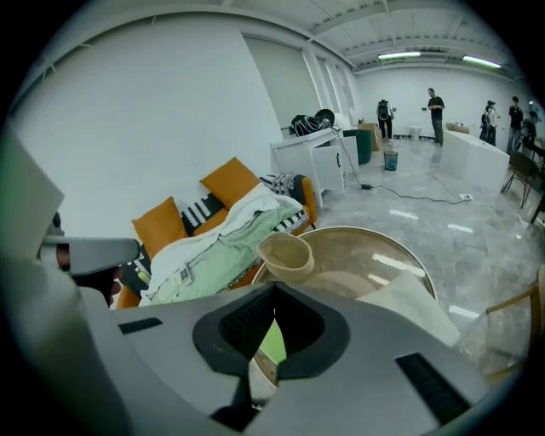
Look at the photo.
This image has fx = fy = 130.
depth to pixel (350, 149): 128 cm
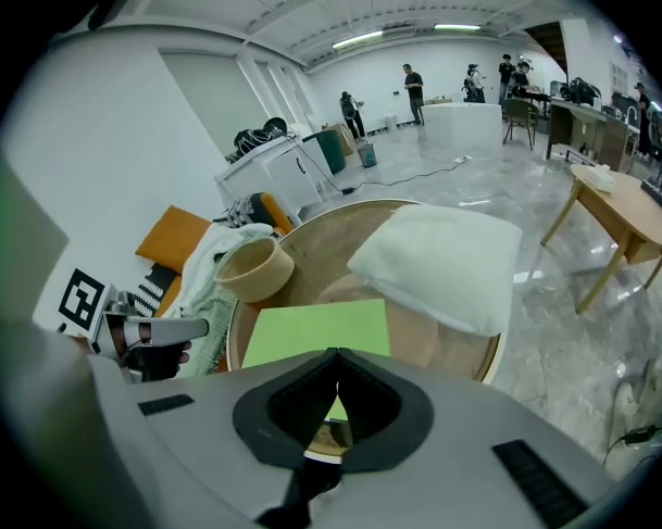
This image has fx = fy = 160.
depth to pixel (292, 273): 43 cm
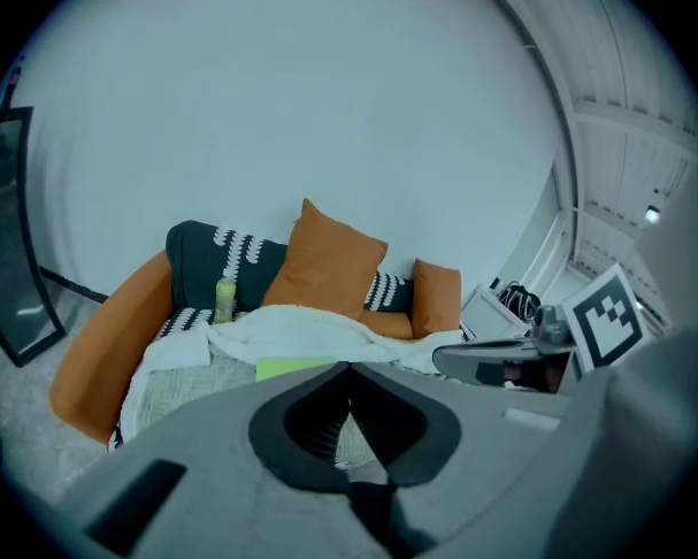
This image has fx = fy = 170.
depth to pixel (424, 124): 56 cm
